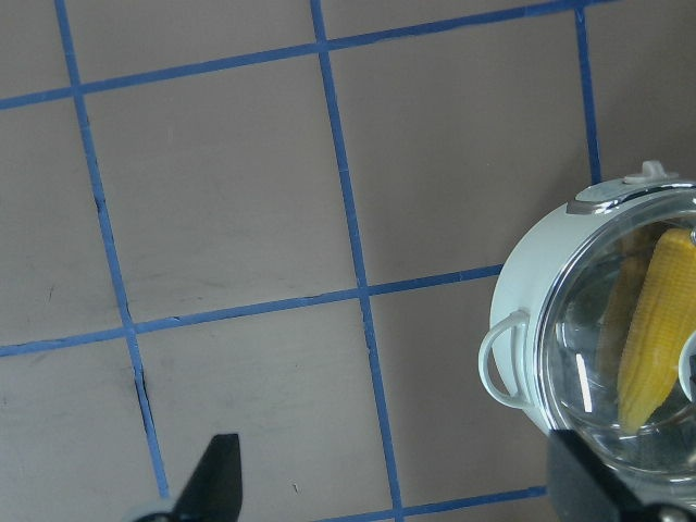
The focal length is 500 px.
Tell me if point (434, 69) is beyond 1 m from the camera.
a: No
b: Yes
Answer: a
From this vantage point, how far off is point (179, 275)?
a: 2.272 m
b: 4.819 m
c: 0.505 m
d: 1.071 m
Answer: c
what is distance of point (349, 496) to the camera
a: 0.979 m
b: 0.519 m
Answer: b
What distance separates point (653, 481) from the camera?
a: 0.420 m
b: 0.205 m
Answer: a
